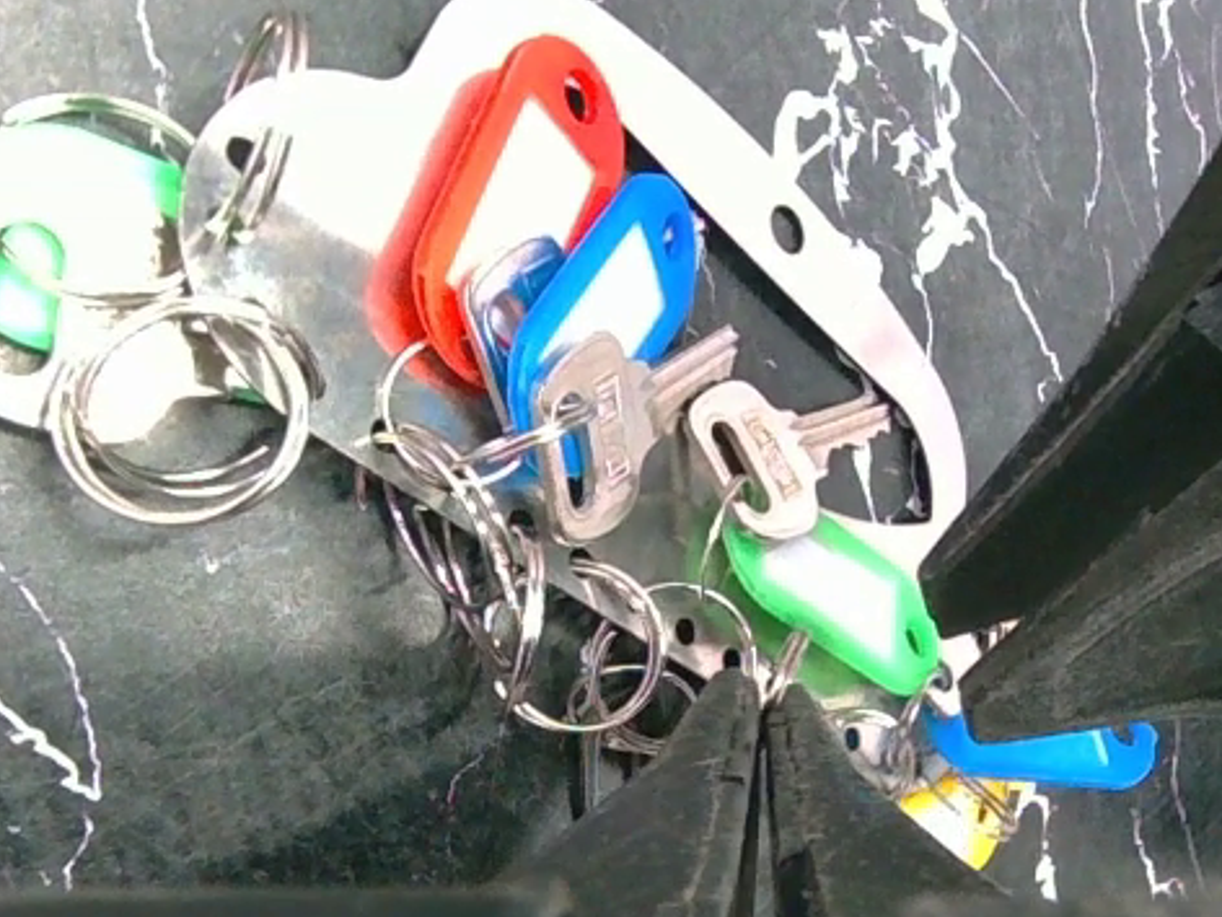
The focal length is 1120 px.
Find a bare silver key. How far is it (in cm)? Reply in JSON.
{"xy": [633, 392], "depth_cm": 14.1}
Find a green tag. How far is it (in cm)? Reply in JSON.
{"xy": [53, 156], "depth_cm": 11.1}
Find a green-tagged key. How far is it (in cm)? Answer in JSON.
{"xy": [824, 584], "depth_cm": 15.7}
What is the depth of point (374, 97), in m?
0.126
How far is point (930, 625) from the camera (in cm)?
17.3
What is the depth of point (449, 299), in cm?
12.9
